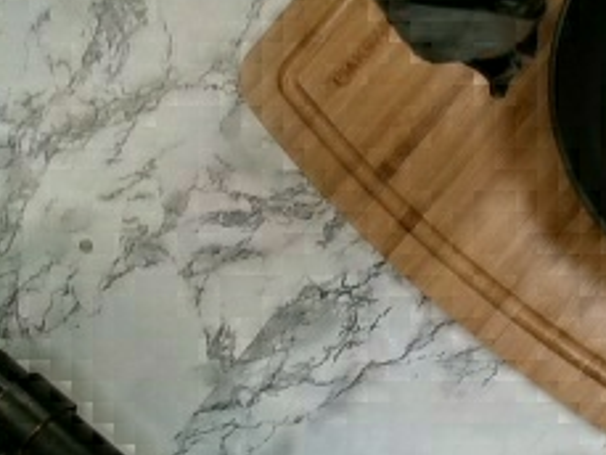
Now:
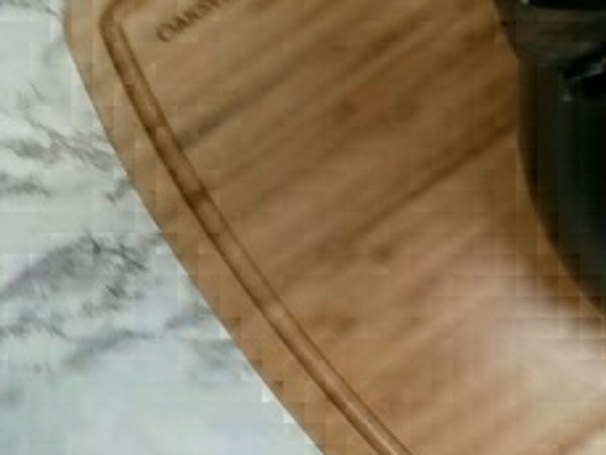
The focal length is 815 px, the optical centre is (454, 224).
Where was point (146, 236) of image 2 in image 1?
[365, 270]
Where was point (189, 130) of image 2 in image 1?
[387, 161]
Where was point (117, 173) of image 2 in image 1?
[323, 219]
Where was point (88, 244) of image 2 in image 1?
[313, 291]
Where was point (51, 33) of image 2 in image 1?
[222, 105]
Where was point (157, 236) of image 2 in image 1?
[376, 267]
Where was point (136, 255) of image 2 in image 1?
[360, 290]
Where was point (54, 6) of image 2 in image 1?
[218, 81]
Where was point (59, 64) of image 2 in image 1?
[238, 133]
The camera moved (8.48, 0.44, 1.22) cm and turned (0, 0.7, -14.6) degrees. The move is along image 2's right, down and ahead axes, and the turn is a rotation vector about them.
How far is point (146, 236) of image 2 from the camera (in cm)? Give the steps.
Same point in image 1: (365, 270)
Lens distortion: small
With the camera's turn undone = (365, 270) rotated by (0, -0.7, 14.6) degrees = (346, 245)
Disparity in x = 346 − 146 = 200 px
Pixels from centre = 346 − 454 = -108 px
Depth = (focal length × move right − pixels from centre × move ahead) / disparity = (815 × 8.48 − (-108) × 1.22) / 200 = (6911.2 − (-131.76)) / 200 = 7042.96 / 200 = 35.2 cm
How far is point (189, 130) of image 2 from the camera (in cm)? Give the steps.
Same point in image 1: (387, 161)
Lens distortion: small
With the camera's turn undone = (387, 161) rotated by (0, -0.7, 14.6) degrees = (395, 145)
Disparity in x = 395 − 189 = 206 px
Pixels from centre = 395 − 454 = -59 px
Depth = (focal length × move right − pixels from centre × move ahead) / disparity = (815 × 8.48 − (-59) × 1.22) / 206 = (6911.2 − (-71.98)) / 206 = 6983.18 / 206 = 33.9 cm
